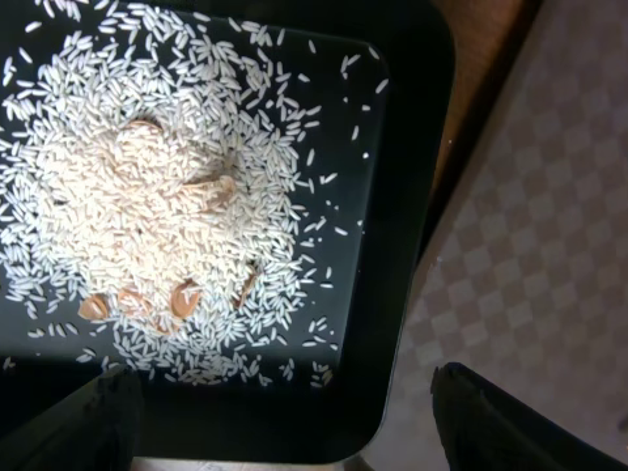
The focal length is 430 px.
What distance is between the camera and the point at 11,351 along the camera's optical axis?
0.185 m

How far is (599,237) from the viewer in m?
0.220

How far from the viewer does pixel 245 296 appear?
19.6cm

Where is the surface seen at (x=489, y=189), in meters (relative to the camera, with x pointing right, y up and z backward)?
(0.082, 0.022, -0.205)

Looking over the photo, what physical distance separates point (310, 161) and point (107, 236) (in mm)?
93

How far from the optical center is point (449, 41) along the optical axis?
14.6 centimetres

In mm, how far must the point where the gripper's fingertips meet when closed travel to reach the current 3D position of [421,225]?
92

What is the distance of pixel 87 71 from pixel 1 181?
0.058 meters

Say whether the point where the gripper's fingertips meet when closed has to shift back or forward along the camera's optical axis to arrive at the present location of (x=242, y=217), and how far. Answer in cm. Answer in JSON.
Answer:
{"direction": "forward", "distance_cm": 9.1}

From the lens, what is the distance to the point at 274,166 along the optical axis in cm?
18.5

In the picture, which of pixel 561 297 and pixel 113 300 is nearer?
pixel 113 300

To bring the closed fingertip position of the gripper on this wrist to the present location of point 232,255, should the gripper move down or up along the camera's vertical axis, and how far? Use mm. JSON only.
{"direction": "up", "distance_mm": 25}

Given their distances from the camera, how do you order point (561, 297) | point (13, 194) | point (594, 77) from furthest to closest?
point (561, 297) > point (594, 77) > point (13, 194)

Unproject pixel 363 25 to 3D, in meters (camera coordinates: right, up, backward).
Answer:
(0.019, 0.084, -0.172)

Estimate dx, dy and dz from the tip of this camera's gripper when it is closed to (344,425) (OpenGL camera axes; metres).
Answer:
(0.021, -0.052, -0.098)

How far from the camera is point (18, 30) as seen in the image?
15.8 centimetres

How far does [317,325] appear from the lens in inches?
8.11

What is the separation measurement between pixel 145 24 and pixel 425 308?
0.585ft

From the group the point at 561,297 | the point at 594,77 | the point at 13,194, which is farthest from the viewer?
the point at 561,297

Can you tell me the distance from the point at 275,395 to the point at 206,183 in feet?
0.359

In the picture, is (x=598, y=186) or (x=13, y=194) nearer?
(x=13, y=194)

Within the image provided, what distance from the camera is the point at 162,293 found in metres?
0.187

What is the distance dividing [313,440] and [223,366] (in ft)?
0.176

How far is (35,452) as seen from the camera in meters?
0.061

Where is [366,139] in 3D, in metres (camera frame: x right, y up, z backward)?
(0.023, 0.042, -0.190)

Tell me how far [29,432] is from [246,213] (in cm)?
13.1
